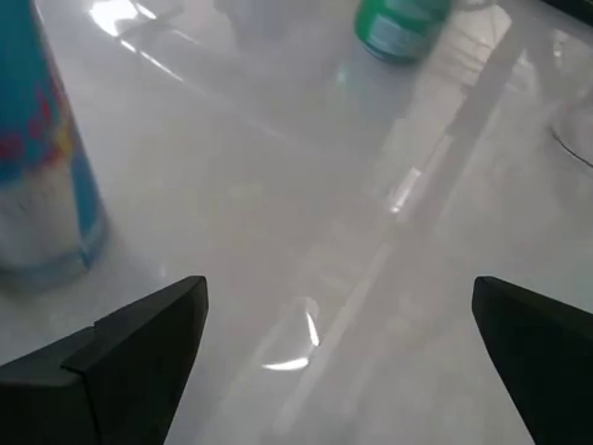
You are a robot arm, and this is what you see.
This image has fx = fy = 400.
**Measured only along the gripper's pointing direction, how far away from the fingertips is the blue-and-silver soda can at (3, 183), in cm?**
Approximately 1.0 cm.

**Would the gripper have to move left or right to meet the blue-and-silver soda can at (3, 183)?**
Left.

